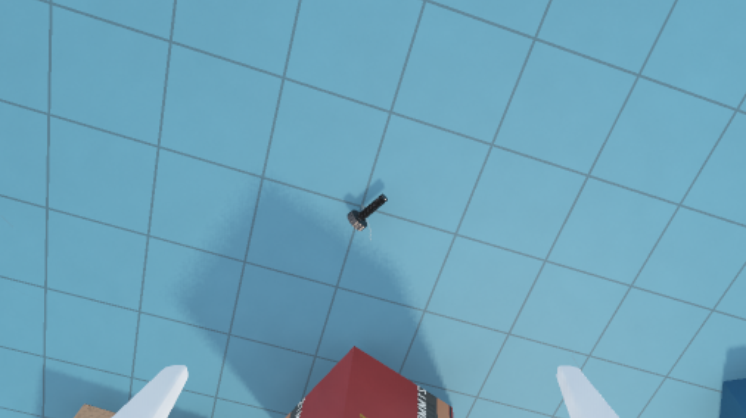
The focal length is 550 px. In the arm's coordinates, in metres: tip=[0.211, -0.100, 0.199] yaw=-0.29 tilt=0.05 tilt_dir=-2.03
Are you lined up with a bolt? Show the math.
Bolt: at (360, 217)
Spot straight below the gripper: (390, 199)
Offset right in the picture ≈ -0.013 m
Offset up in the picture ≈ -0.005 m
Picture right, in the arm's axes = (cos(yaw), sin(yaw)) = (cos(-0.29), sin(-0.29)) = (0.958, -0.286)
Picture up, in the arm's axes = (-sin(yaw), cos(yaw)) = (0.286, 0.958)
Move = offset right · picture right + offset up · picture up = -0.013 · (0.958, -0.286) + (-0.005) · (0.286, 0.958) = (-0.014, -0.001) m
New position = tip + move = (0.211, -0.100) + (-0.014, -0.001) = (0.197, -0.101) m
Length of the move = √((-0.014)² + (-0.001)²) = 0.014 m
Lined up (within 0.02 m)? 0.014 < 0.02, so yes
